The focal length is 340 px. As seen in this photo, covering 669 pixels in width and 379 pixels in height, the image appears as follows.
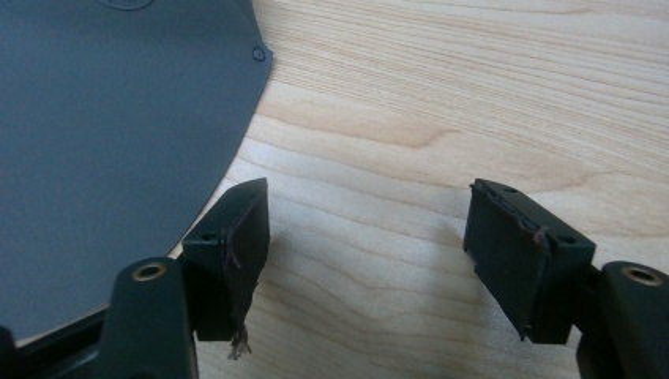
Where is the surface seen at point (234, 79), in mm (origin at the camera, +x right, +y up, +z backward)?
(-44, 49, -152)

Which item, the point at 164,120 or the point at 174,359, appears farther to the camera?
the point at 164,120

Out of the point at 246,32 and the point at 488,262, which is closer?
the point at 488,262

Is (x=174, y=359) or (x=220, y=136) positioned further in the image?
(x=220, y=136)

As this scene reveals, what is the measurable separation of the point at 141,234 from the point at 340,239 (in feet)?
0.27

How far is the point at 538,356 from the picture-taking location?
0.364 ft

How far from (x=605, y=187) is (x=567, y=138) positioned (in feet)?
0.08

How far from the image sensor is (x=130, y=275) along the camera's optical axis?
6.4cm

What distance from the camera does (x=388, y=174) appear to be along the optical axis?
139 millimetres

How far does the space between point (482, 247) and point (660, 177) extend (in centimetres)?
9.4

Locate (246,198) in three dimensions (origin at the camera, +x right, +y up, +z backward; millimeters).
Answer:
(-22, -2, -88)

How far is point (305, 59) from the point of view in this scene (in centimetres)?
16.6

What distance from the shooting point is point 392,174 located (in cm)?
13.9

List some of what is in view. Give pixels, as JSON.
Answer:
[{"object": "grey cap", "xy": [117, 135]}]

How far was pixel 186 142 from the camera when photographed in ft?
0.47

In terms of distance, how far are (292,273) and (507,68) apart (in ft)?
0.42

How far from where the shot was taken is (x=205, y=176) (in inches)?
5.82

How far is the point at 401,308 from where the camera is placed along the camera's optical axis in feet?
0.40
